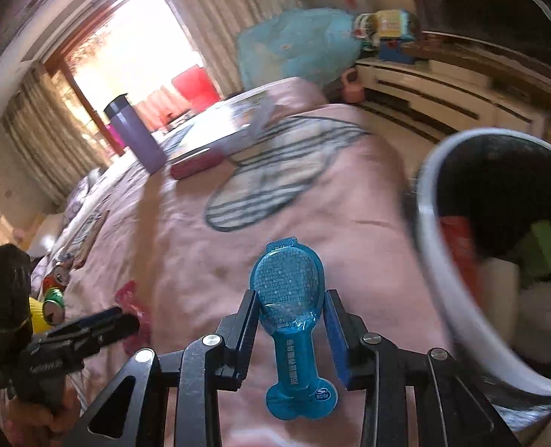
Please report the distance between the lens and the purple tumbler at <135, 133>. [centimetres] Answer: About 37.8 centimetres from the camera.
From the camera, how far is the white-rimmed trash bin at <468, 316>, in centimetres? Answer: 6.2 centimetres from the camera.
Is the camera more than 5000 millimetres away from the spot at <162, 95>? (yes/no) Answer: no
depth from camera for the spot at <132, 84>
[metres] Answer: 2.199 metres.
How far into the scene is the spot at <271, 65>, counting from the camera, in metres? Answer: Maybe 1.280 metres.
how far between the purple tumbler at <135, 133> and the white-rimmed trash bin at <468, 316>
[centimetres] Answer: About 52.3 centimetres, straight-line.
